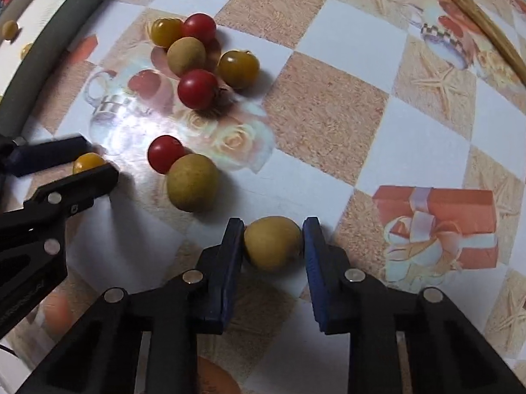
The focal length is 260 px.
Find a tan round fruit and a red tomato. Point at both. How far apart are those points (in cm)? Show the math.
Tan round fruit: at (272, 238), depth ≈ 10.8 cm
Red tomato: at (198, 87), depth ≈ 12.9 cm
Gap in the image plane ≈ 8.0 cm
Depth gap = 12.9 - 10.8 = 2.1 cm
Total distance = √(gap in the image plane² + depth gap²) = √(8.0² + 2.1²) = 8.3 cm
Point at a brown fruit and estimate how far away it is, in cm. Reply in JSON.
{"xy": [186, 56], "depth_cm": 13.4}
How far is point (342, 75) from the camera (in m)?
0.151
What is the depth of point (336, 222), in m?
0.128
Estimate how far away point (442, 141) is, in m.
0.139
